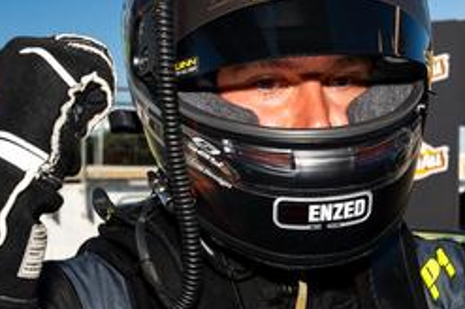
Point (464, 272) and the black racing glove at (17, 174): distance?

About 37.7 cm.

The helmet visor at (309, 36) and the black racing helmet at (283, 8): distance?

About 2.9 cm.

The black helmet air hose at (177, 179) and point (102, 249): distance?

About 10.4 cm.

